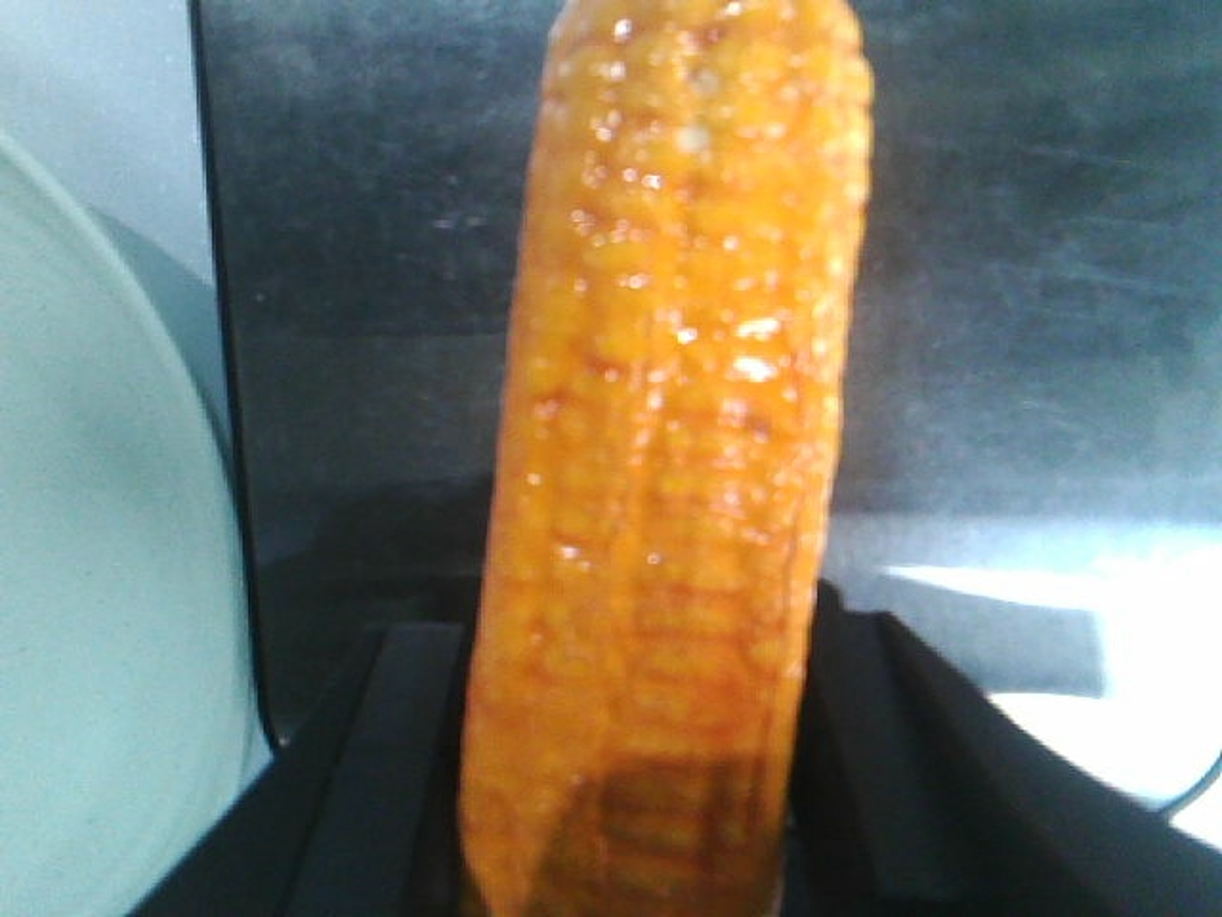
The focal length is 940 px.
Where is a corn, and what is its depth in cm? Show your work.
Position in the image: (669, 461)
Edge pixels: (500, 438), (832, 477)
Span in the image = sqrt((832 - 500)^2 + (477 - 438)^2) = 334 px
Real span: about 3.3 cm
Depth = focal length * real span / span in the image = 940 * 3.3 / 334 = 9.3 cm
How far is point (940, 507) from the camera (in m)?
0.128
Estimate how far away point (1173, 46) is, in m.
0.120
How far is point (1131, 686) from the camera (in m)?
0.127
